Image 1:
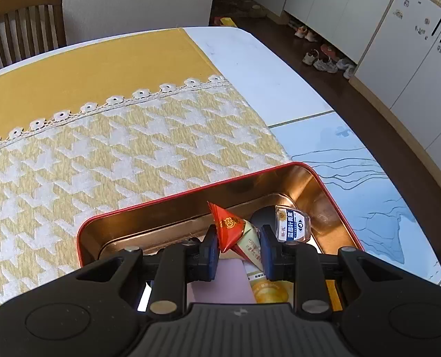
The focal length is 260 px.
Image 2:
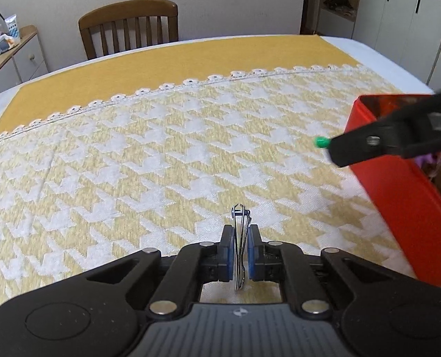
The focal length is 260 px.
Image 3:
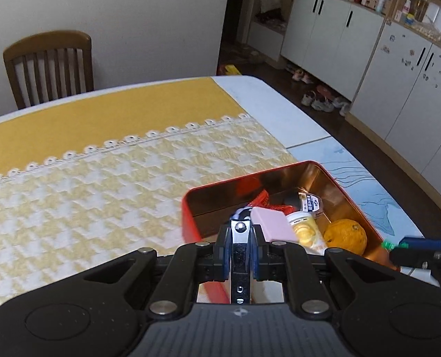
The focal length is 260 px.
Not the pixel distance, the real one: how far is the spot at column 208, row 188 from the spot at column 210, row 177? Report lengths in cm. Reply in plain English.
approx 9.6 centimetres
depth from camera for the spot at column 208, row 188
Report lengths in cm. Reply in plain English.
It's roughly 26.7 centimetres from the lens.
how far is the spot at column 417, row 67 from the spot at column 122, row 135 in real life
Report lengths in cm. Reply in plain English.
About 186.1 centimetres, straight-line.
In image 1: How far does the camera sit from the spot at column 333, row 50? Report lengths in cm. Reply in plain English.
Its depth is about 190.6 centimetres.
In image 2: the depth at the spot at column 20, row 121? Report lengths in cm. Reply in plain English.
It's 31.4 centimetres away.
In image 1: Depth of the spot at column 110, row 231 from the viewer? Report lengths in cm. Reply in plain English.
About 17.0 centimetres.
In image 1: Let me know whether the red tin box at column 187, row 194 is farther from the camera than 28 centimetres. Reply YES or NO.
NO
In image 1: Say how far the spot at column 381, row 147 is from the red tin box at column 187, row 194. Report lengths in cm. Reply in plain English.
Close to 165.3 centimetres.
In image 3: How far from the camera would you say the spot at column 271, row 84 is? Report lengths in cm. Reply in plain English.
227.4 centimetres from the camera.
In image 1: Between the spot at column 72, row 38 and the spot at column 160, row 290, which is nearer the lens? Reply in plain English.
I'd say the spot at column 160, row 290.
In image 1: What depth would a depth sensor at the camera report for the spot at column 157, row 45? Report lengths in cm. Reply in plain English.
37.0 centimetres, roughly.
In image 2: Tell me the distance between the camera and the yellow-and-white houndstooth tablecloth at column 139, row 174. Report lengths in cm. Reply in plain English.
The depth is 23.7 centimetres.
